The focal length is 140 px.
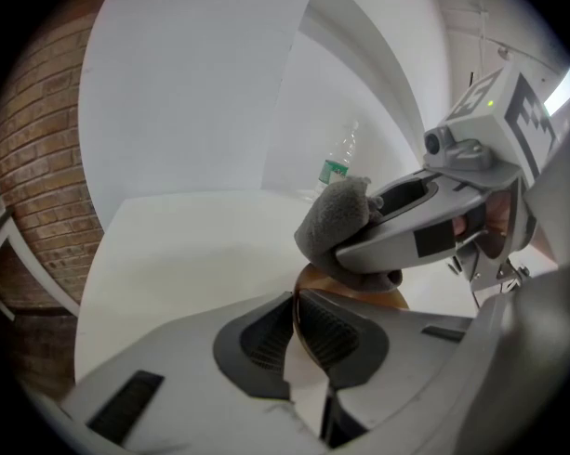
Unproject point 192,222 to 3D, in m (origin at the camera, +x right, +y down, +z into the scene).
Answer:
(-0.147, -0.008, 0.200)

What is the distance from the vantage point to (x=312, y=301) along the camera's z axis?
0.08 meters

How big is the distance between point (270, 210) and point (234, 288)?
17.9 cm

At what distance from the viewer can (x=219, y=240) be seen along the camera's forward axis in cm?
18.8

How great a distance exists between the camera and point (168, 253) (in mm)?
145

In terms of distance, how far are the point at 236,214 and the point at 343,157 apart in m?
0.27

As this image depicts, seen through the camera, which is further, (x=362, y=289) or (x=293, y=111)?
(x=293, y=111)

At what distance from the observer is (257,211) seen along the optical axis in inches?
10.68

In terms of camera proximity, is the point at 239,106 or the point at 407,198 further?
the point at 239,106

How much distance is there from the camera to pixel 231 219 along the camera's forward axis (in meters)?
0.23

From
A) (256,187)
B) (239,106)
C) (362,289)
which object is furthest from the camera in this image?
(256,187)

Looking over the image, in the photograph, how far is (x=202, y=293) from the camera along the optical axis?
0.12 metres

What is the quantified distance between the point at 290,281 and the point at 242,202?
191mm

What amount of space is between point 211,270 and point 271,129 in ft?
1.01

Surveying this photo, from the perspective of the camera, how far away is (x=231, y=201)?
0.909 ft

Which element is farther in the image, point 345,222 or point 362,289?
point 362,289

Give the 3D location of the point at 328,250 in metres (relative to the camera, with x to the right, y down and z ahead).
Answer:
(0.028, 0.015, 0.088)

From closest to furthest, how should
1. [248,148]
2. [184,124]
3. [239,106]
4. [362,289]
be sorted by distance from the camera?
[362,289] < [184,124] < [239,106] < [248,148]

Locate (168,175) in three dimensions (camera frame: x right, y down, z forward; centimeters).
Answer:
(-22.8, -10.2, 21.7)

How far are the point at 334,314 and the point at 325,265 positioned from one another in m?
0.04

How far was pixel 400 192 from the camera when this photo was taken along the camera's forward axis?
107 millimetres

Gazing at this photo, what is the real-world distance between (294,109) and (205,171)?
0.26m

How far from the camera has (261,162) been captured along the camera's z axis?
0.31 meters
